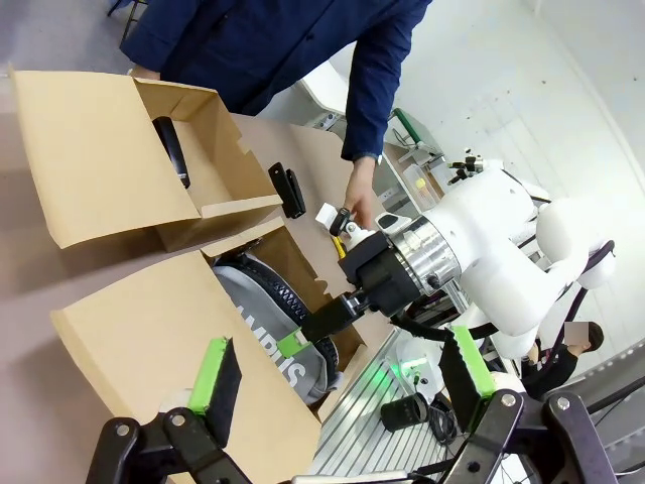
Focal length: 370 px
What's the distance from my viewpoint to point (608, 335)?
Close to 283.6 centimeters.
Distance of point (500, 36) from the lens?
284.5 centimeters, roughly.
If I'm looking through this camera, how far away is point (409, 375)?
Looks like 100.1 centimeters.
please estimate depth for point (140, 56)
Approximately 53.7 centimeters.
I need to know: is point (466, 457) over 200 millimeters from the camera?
no
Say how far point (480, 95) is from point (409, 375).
I'd say 305.3 centimeters.
